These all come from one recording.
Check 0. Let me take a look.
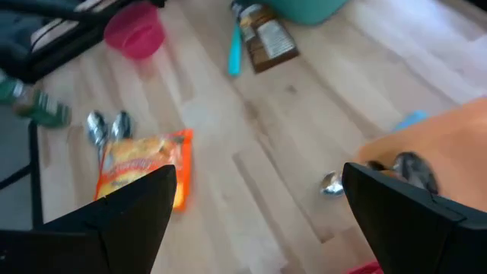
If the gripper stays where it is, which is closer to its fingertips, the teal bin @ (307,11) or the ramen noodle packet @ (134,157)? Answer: the ramen noodle packet
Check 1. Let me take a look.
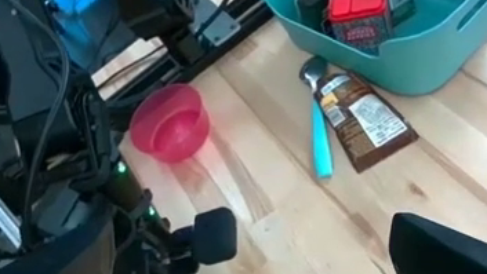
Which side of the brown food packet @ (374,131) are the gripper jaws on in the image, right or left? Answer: left
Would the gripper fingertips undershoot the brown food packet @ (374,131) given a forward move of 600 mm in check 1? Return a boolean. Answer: false
